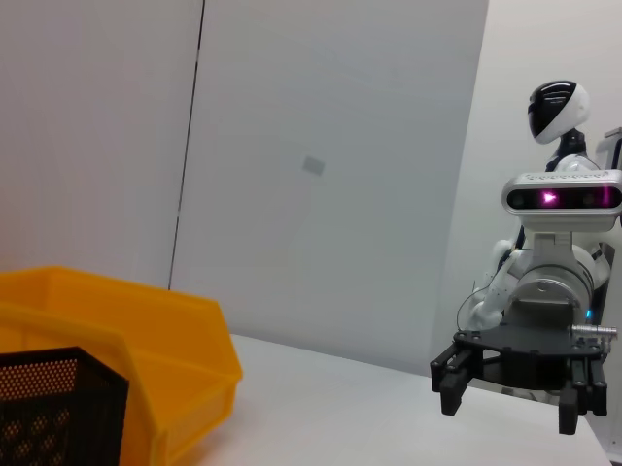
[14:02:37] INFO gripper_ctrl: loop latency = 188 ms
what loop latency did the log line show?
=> the log line shows a loop latency of 188 ms.
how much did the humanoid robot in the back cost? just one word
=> unknown
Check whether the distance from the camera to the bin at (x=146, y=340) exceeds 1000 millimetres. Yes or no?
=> no
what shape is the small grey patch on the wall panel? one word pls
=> rectangular
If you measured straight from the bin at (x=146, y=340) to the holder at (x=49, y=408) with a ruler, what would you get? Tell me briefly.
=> Straight line: 231 millimetres.
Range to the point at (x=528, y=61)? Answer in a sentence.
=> The depth is 2405 millimetres.
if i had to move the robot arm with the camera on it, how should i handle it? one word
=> carefully
